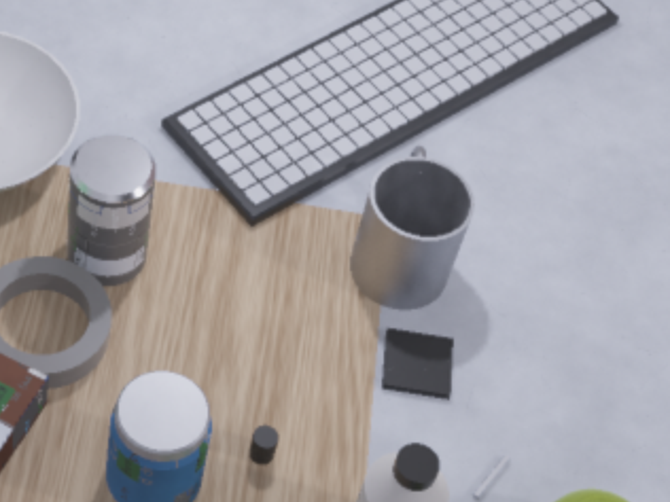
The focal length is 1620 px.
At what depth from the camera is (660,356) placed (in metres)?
1.347

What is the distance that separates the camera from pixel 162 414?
44.25 inches

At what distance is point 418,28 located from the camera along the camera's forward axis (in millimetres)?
1495

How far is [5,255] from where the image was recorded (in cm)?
130.2

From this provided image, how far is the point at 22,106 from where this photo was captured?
1385 mm

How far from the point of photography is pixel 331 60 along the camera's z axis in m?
1.457

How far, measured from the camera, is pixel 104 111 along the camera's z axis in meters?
1.406
